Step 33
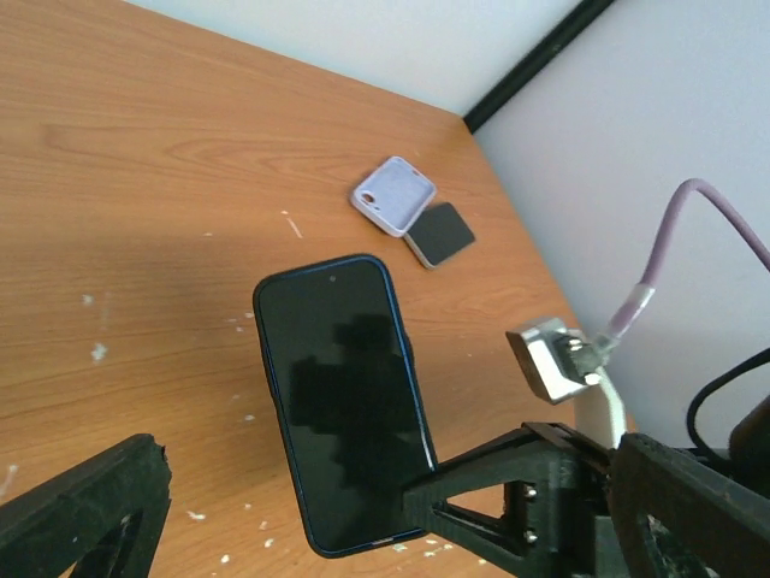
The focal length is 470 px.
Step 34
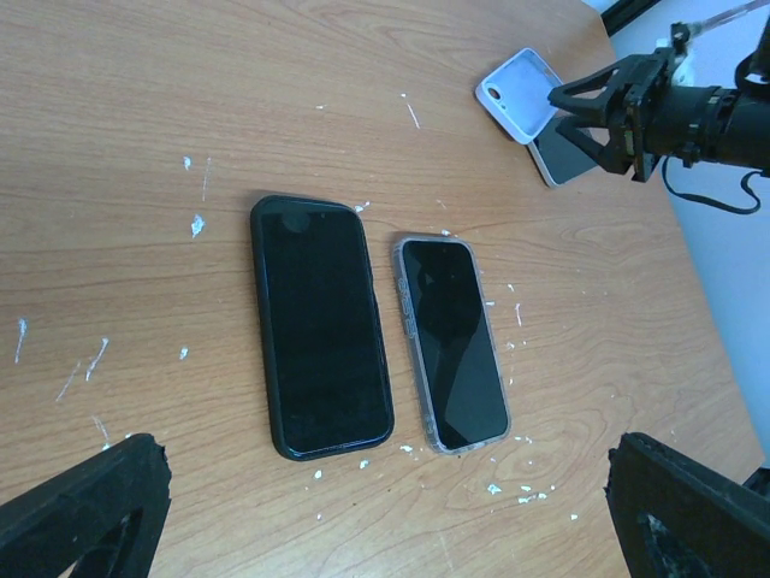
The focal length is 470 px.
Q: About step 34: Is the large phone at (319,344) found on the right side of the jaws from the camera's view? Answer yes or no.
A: no
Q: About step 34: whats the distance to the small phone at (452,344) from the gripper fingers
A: 244 millimetres
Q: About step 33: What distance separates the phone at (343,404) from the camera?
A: 247 millimetres
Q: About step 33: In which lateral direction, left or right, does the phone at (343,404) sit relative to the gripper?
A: left
